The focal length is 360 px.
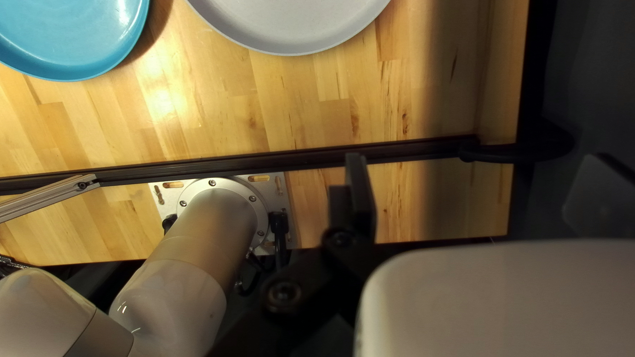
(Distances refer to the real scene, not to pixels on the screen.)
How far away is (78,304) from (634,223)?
30.0 cm

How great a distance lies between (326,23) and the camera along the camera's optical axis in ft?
1.263

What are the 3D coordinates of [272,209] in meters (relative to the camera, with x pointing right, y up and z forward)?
(-0.061, -0.042, 0.502)

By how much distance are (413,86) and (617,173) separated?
0.306 meters

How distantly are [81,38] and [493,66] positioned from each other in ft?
1.504

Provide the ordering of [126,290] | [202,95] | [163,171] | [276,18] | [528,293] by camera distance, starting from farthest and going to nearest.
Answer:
[163,171]
[202,95]
[276,18]
[126,290]
[528,293]

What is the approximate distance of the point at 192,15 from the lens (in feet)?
1.296

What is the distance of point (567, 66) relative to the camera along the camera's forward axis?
43.8cm

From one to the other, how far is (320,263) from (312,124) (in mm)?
351

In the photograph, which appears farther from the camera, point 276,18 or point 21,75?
point 21,75

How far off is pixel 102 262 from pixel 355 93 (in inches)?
18.79

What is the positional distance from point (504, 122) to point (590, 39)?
0.124 metres

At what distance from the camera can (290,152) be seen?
0.460m

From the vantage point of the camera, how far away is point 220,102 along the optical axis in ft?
1.437

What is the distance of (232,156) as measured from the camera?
47.0 centimetres

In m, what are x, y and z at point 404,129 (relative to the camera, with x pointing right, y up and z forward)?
(0.104, 0.059, 0.436)

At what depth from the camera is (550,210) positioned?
486 mm

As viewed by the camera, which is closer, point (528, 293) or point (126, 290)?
point (528, 293)

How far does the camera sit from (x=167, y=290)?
32.4 centimetres

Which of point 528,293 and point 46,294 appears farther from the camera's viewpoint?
point 46,294

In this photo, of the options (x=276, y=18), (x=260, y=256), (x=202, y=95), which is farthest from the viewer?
(x=260, y=256)

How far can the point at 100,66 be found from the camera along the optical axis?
1.358 ft

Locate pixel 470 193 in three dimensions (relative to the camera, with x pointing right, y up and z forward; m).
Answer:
(0.195, -0.019, 0.468)
